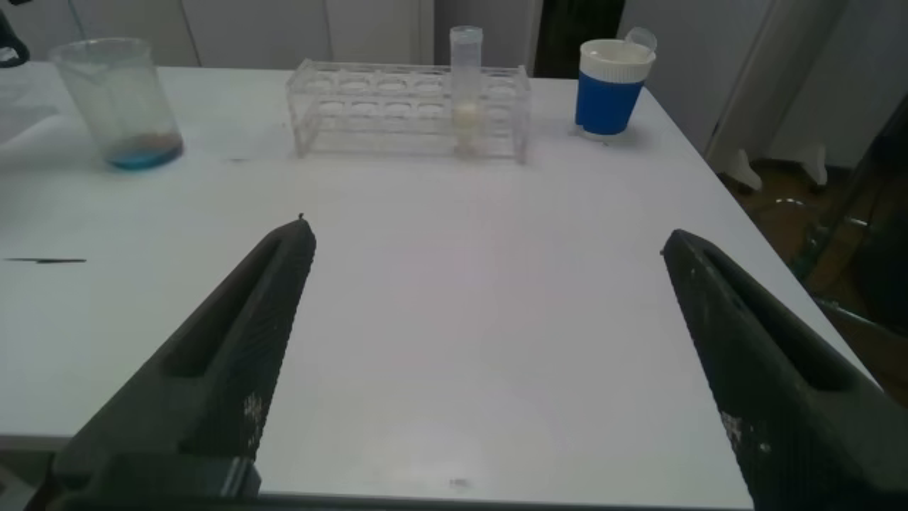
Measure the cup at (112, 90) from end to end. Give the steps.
Actual size ~ 12.2 cm
Endpoints: (95, 40), (140, 168)
Size in pixels = sqrt((140 - 95)**2 + (168 - 40)**2) = 136 px
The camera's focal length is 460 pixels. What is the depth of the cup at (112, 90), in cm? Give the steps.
Distance = focal length * actual size / size in pixels = 460 * 12.2 / 136 = 41.3 cm
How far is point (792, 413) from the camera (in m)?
0.07
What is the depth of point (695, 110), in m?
1.55
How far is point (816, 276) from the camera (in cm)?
139.4
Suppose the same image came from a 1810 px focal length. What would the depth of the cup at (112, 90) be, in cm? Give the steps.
Distance = focal length * actual size / size in pixels = 1810 * 12.2 / 136 = 162.4 cm
